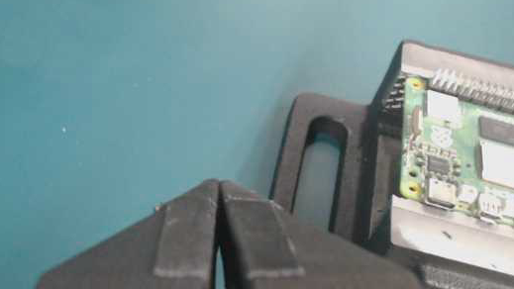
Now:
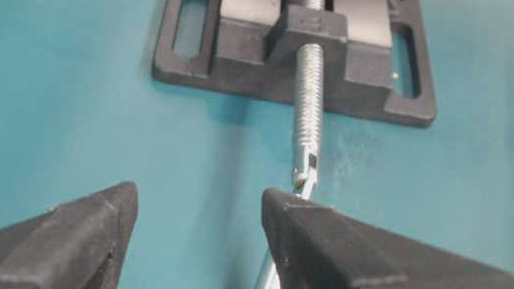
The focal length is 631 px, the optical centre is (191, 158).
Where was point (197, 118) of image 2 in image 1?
out of view
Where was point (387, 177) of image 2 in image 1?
out of view
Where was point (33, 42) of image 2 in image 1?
out of view
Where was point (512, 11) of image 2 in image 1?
out of view
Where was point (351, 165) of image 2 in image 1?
out of view
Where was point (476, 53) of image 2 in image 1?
out of view
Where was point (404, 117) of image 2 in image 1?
out of view
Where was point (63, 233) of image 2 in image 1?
on the gripper
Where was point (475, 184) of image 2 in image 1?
out of view
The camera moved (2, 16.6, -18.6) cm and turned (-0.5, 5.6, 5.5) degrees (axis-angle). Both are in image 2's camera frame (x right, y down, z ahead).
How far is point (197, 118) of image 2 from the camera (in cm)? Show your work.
Same point in image 1: out of view, so can't triangulate
Depth: about 33.3 cm
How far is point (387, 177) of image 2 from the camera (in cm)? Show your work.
Same point in image 1: out of view, so can't triangulate
Depth: about 32.8 cm
